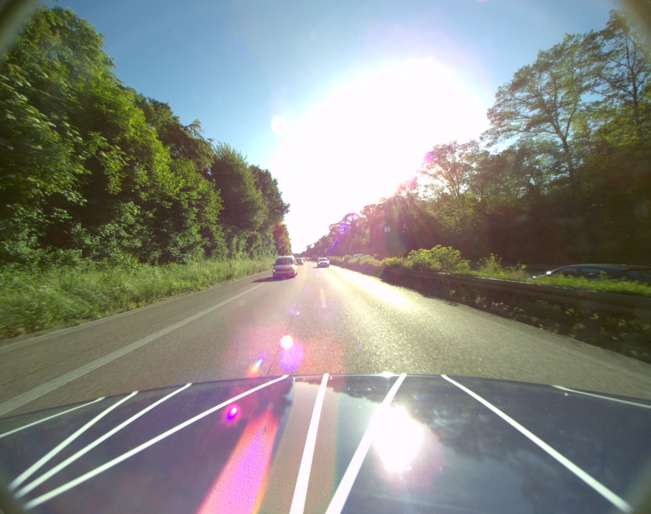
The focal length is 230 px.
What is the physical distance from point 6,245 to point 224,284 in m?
9.15

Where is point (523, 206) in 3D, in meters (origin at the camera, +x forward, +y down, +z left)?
(23.36, -5.38, -20.10)

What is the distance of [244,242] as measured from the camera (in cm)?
3292

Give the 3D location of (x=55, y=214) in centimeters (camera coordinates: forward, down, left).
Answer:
(937, -183, 1113)

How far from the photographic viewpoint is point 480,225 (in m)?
30.1

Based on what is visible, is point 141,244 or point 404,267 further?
point 141,244

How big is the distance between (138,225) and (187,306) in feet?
30.3

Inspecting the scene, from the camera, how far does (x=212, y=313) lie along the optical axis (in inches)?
291

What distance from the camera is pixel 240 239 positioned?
104ft

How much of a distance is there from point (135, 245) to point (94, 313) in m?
7.97

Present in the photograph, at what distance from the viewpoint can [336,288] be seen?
1169cm

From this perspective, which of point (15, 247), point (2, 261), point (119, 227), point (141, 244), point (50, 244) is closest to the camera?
point (15, 247)

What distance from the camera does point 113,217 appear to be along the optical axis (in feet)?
37.5

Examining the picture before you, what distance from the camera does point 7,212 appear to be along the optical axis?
25.1ft

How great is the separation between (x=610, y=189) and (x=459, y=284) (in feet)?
61.5

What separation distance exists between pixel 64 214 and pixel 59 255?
1742mm

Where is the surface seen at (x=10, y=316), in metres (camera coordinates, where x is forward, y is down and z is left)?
(5.17, 1.28, 7.15)

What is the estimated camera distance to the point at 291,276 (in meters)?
18.3

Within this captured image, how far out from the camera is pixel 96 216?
36.0ft

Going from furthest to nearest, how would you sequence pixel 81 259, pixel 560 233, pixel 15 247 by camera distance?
pixel 560 233
pixel 81 259
pixel 15 247

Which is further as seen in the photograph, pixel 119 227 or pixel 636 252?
pixel 636 252

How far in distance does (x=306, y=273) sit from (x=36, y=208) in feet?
58.6

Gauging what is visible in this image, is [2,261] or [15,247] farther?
[2,261]
